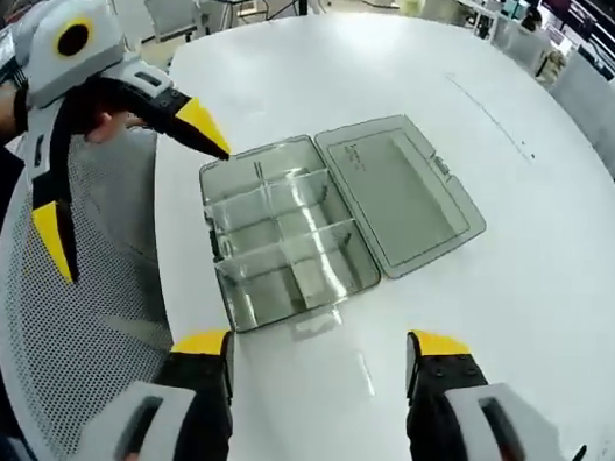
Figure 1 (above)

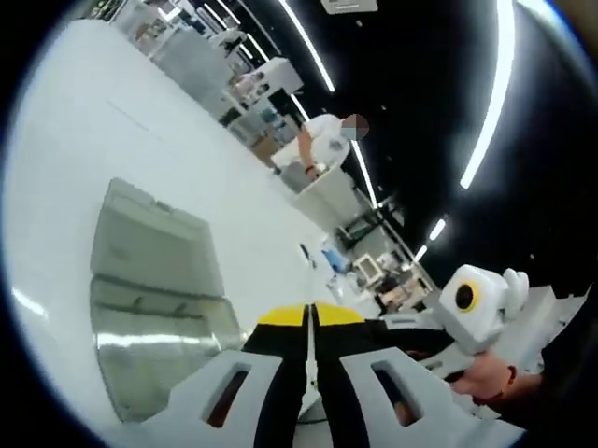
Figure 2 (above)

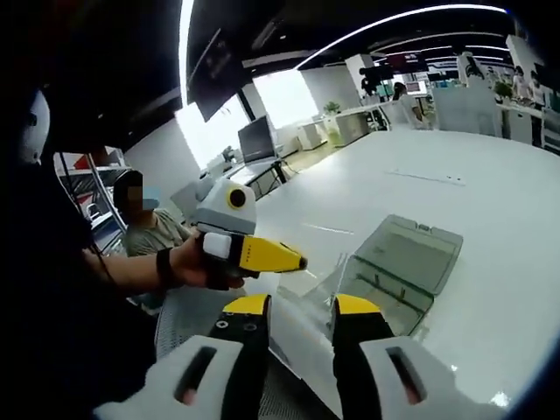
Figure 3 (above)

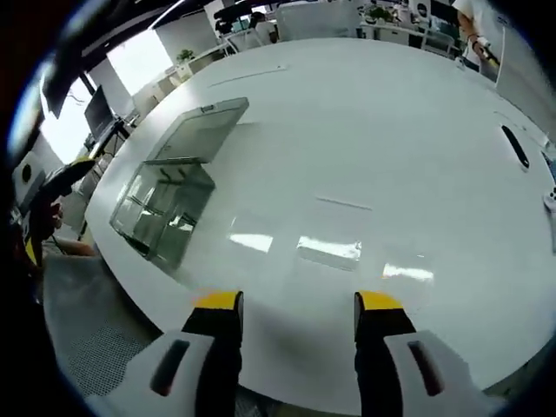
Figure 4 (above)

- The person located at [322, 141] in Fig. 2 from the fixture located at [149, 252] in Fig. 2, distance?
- Roughly 1.522 m.
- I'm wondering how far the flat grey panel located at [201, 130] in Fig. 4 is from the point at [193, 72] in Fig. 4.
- 4.127 m
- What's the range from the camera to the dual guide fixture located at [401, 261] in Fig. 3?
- I'd estimate 0.257 m.
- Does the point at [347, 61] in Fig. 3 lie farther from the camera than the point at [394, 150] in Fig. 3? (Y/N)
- Y
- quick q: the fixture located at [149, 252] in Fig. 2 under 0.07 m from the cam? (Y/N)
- N
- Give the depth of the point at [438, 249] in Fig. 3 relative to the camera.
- 0.231 m.
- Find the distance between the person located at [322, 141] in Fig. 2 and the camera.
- 1.510 m from the camera.
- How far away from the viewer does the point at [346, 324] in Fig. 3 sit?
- Estimated at 0.074 m.
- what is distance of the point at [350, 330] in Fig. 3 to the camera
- Somewhere near 0.069 m.
